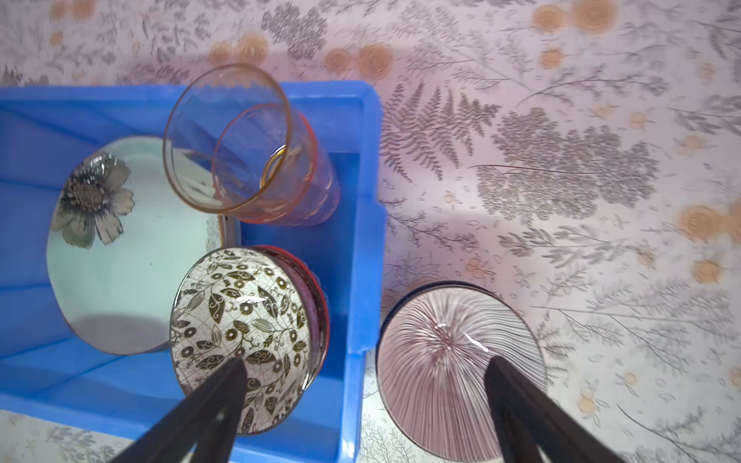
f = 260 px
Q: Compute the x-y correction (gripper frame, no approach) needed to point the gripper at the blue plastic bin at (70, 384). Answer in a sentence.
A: The lateral and vertical move bringing the gripper in line with the blue plastic bin at (70, 384) is 24.6 cm to the left and 12.2 cm down.
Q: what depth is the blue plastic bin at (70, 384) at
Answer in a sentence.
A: From where the picture was taken, the blue plastic bin at (70, 384) is about 21.8 cm away.
